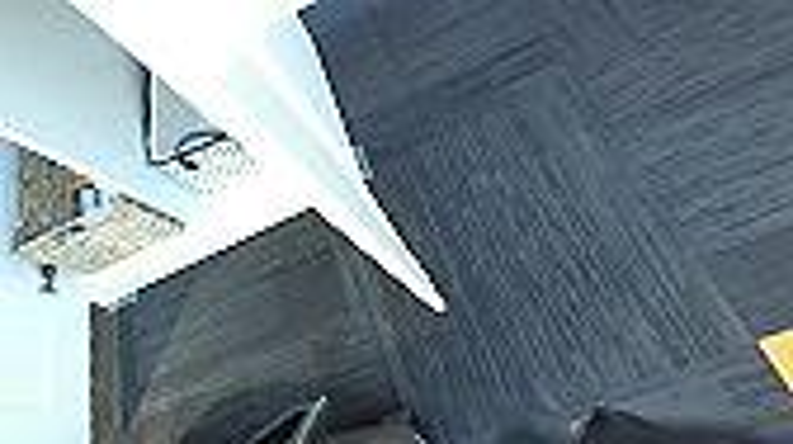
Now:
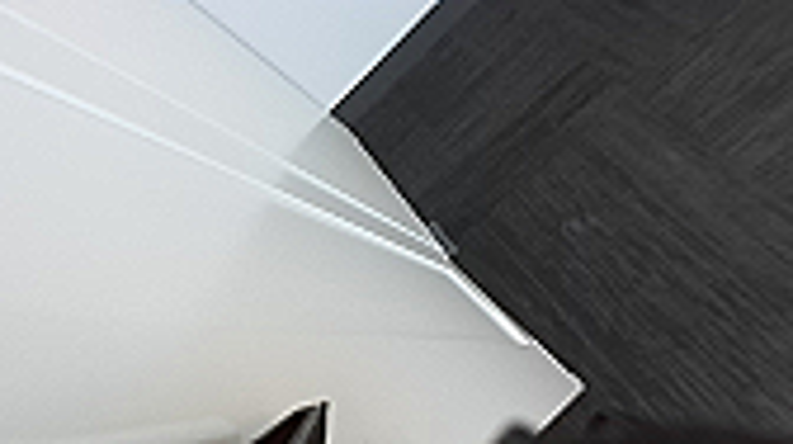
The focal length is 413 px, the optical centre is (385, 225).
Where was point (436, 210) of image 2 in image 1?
[366, 134]
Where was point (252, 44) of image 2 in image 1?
out of view
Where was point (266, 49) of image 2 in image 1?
out of view
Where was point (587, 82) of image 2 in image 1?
[537, 55]
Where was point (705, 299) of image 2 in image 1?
[565, 267]
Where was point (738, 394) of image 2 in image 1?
[562, 349]
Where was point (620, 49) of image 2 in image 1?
[575, 34]
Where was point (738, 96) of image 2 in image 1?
[654, 102]
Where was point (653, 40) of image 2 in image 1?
[605, 33]
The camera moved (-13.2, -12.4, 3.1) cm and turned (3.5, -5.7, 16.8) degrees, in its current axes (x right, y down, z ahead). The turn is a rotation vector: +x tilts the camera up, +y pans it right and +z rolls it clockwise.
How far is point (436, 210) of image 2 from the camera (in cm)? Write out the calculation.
Match in image 1: (366, 134)
Lens distortion: small
With the camera's turn undone = (366, 134) rotated by (-3.5, 5.7, -16.8) degrees = (385, 163)
Disparity in x = 385 - 436 = -51 px
Pixels from centre = 385 - 385 = 0 px
Depth = (focal length * move right - pixels from centre * move ahead) / disparity = (413 * (-13.2) - 0 * 3.1) / (-51) = (-5451.6 - 0) / (-51) = -5451.6 / (-51) = 106.9 cm
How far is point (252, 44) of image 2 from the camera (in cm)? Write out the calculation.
Match in image 1: out of view, so can't triangulate
Depth by eye: about 96.7 cm
